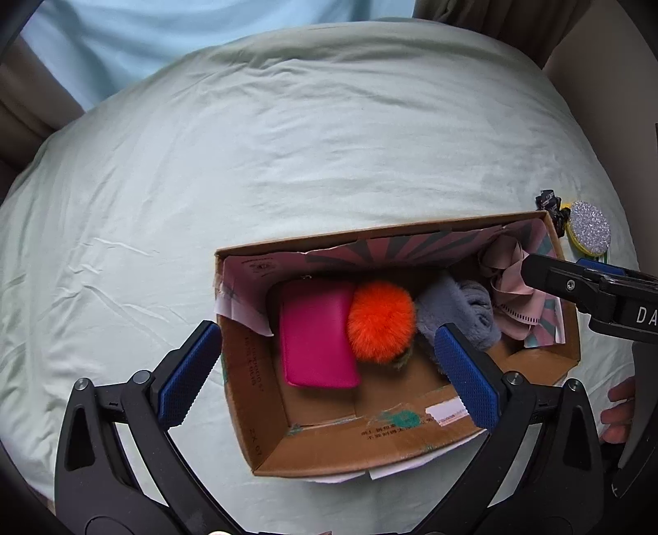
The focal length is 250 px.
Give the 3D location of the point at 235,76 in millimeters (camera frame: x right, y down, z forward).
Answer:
(-176, -340, 373)

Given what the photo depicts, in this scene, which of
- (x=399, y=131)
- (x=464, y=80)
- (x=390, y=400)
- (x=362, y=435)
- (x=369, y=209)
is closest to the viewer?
(x=362, y=435)

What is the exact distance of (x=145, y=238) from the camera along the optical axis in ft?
0.926

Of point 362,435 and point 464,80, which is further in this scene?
point 464,80

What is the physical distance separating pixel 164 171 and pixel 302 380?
351mm

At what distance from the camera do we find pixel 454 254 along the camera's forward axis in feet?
0.761

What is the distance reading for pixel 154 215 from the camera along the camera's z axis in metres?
0.293

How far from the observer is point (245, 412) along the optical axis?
0.509ft

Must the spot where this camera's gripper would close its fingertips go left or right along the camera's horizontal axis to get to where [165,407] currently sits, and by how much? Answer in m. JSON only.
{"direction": "left", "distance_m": 0.052}

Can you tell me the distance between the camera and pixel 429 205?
294 millimetres

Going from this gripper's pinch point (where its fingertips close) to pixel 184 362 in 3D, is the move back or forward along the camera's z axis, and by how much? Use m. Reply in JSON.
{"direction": "back", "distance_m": 0.052}

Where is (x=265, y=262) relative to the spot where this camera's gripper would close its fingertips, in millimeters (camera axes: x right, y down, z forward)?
(-48, -29, 63)

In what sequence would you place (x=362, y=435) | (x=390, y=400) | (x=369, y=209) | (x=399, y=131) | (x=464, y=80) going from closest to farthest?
(x=362, y=435), (x=390, y=400), (x=369, y=209), (x=399, y=131), (x=464, y=80)

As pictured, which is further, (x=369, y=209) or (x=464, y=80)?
(x=464, y=80)

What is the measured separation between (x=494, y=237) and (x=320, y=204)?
0.650 feet

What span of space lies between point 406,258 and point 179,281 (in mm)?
253

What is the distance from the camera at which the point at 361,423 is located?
0.200 meters

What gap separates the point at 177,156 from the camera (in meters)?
0.325

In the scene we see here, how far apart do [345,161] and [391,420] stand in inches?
11.82

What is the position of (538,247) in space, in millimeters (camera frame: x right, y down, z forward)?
(224, -7, 200)

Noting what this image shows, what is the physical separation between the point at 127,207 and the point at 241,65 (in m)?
0.338

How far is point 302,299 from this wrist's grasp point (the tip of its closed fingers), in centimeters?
8.8

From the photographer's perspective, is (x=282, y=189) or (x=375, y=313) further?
(x=282, y=189)

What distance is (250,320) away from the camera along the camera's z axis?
0.206 meters

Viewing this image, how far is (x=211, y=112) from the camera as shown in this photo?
0.353 meters

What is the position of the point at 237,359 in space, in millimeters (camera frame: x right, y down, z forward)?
(-69, 80, 174)

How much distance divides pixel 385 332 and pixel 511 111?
529mm
